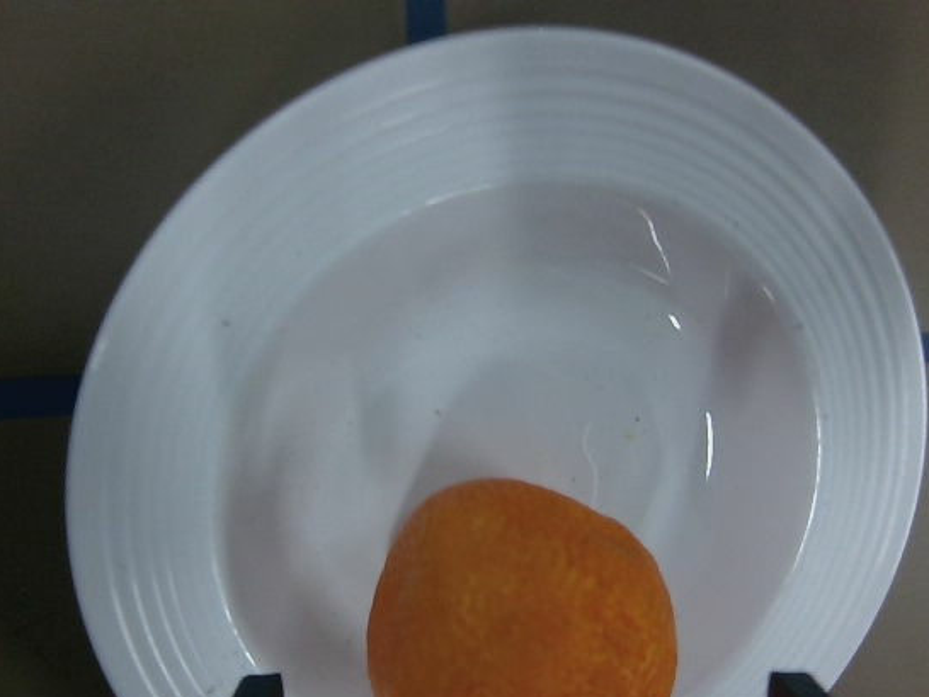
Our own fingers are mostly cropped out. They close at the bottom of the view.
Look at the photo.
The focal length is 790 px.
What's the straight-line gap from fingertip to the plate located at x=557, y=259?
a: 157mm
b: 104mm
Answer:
b: 104mm
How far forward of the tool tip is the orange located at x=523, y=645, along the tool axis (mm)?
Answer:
11mm
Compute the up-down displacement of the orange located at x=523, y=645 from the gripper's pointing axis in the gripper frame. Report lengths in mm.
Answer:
6mm up
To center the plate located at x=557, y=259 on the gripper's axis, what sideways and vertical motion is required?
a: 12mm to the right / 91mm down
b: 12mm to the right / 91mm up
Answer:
b: 12mm to the right / 91mm up
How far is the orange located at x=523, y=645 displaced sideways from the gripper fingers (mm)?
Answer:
2mm to the right
